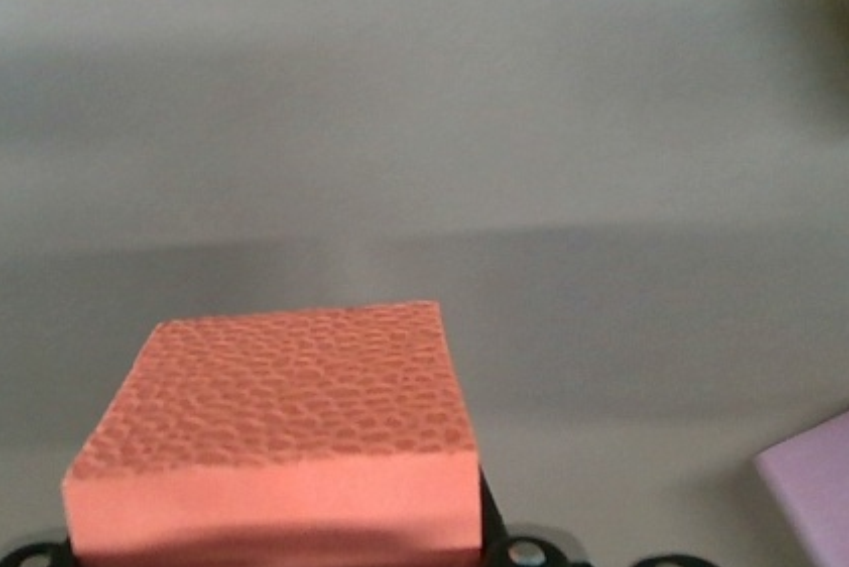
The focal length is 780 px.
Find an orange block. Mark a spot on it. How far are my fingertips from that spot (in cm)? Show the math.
Where the fingertips would meet: pixel (302, 475), depth ≈ 16.4 cm
Orange block: pixel (271, 495), depth ≈ 10.9 cm
Ahead = object depth - fingertip depth = 10.9 - 16.4 = -5.5 cm
Right of the fingertips ≈ -0.1 cm
Down from the fingertips ≈ -1.7 cm
Straight-line distance = √(ahead² + right² + down²) = √((-5.5)² + (-0.1)² + (-1.7)²) = 5.8 cm
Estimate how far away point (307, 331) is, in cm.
15.8
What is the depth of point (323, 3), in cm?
23.3
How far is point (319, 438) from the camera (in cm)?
11.4
